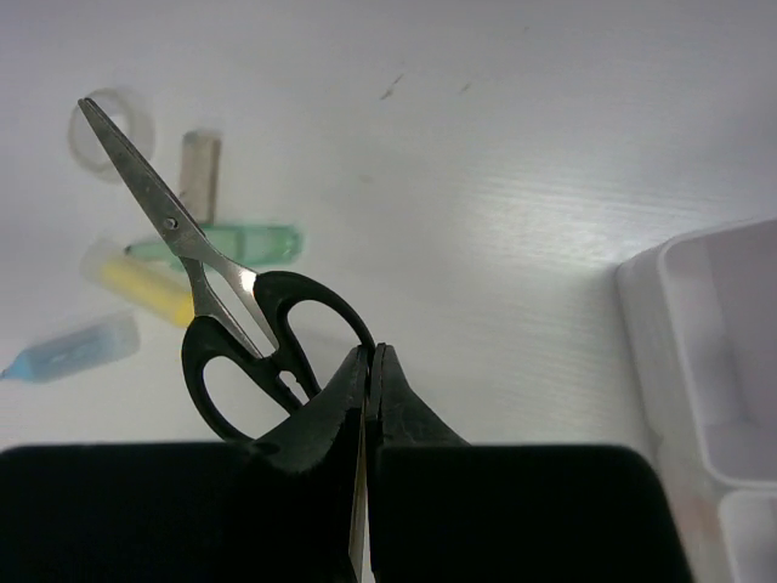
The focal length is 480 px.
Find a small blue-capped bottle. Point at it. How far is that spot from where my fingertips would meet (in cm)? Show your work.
Where the fingertips would meet: at (373, 357), depth ~ 14.9 cm
Small blue-capped bottle: at (109, 340), depth ~ 29.8 cm
Ahead = object depth - fingertip depth = 29.8 - 14.9 = 14.9 cm
Right of the fingertips ~ -17.1 cm
Down from the fingertips ~ 0.9 cm
Total distance = sqrt(ahead**2 + right**2 + down**2) = sqrt(14.9**2 + (-17.1)**2 + 0.9**2) = 22.7 cm
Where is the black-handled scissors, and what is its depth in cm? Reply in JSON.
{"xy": [268, 294], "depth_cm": 14.0}
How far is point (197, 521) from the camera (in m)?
0.03
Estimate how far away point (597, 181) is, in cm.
25.4
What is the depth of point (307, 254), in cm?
28.4
